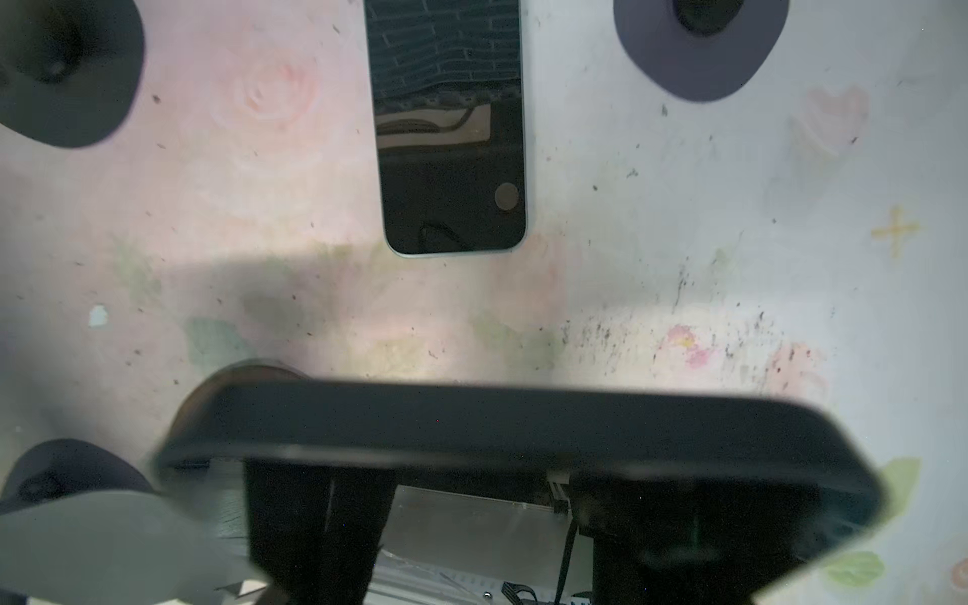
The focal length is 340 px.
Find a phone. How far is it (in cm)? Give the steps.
Position in the image: (445, 47)
Edges: (375, 128), (523, 123)
Span in the image = sqrt((523 - 375)^2 + (128 - 123)^2) = 148 px
Physical span ≈ 7.0 cm
Depth = focal length * physical span / span in the image = 340 * 7.0 / 148 = 16.1 cm
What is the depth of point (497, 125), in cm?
16.3
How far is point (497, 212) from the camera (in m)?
0.168
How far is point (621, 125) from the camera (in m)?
0.172
